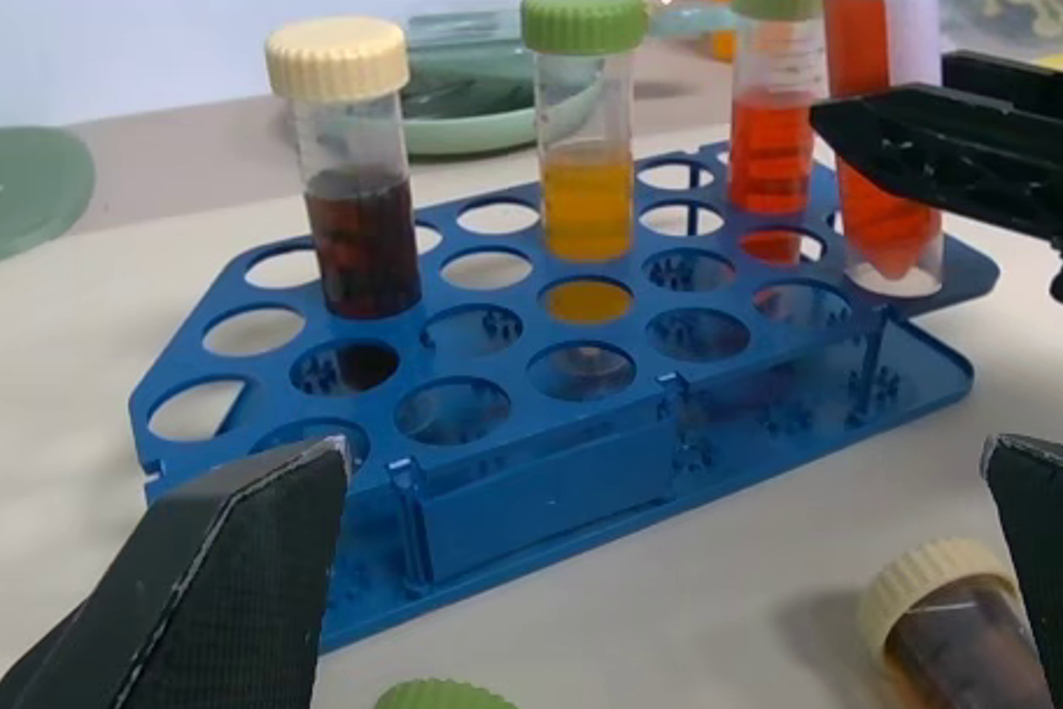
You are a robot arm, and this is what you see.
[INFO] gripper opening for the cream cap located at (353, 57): 3 cm
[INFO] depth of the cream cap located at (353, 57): 22 cm
